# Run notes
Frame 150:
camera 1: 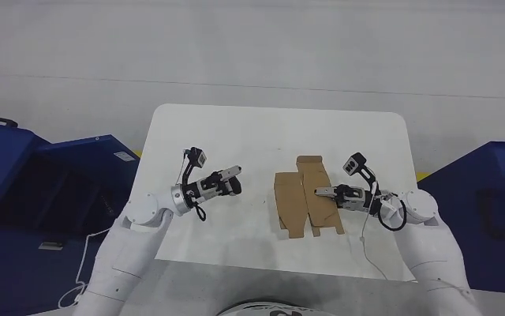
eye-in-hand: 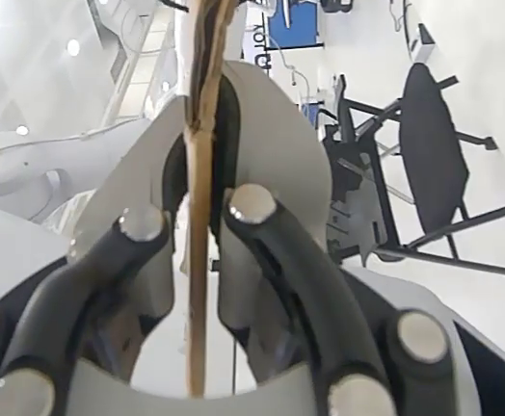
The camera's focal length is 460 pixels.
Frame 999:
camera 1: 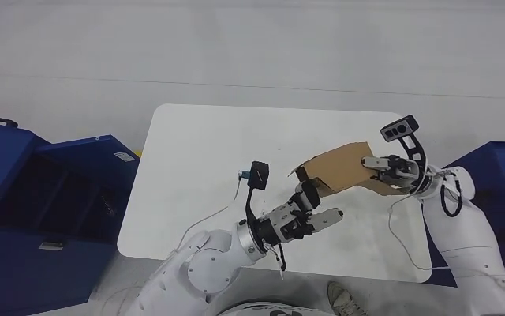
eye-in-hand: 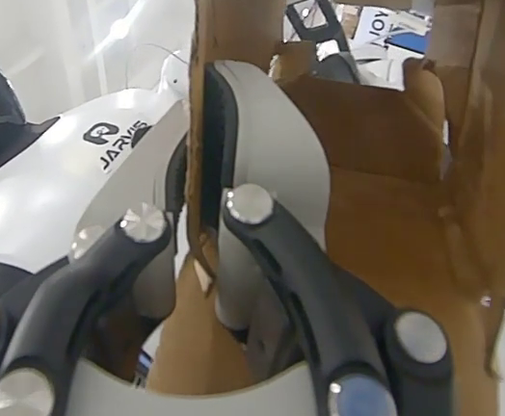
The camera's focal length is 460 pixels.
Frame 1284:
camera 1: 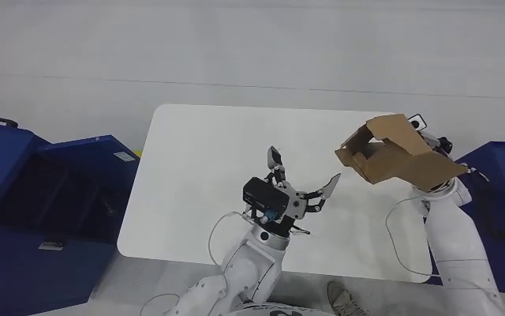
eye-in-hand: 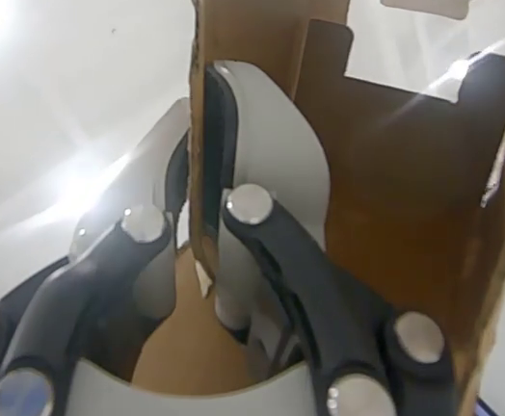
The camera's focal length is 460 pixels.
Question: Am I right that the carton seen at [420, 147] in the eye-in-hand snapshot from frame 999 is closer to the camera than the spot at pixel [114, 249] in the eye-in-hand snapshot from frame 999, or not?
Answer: no

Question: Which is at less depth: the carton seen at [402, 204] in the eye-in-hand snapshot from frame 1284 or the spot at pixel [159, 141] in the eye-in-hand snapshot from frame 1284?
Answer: the spot at pixel [159, 141] in the eye-in-hand snapshot from frame 1284

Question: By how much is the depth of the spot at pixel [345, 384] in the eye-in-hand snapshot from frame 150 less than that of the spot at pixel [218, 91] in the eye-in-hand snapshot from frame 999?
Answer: 3.8 centimeters

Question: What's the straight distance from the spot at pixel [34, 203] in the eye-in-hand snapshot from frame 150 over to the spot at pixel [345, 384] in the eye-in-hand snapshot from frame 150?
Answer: roughly 63.9 centimeters

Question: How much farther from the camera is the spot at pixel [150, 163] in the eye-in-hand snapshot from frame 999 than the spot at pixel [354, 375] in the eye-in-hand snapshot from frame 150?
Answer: 3.1 centimeters

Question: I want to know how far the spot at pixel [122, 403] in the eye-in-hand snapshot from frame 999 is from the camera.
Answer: roughly 7.0 centimeters

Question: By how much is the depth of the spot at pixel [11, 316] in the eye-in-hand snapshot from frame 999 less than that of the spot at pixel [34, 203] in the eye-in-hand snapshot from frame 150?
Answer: 55.4 centimeters

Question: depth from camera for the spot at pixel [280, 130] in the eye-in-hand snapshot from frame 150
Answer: roughly 10.8 centimeters

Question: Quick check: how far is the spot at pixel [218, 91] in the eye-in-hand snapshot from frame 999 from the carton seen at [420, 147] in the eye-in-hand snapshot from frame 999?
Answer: roughly 10.0 centimeters

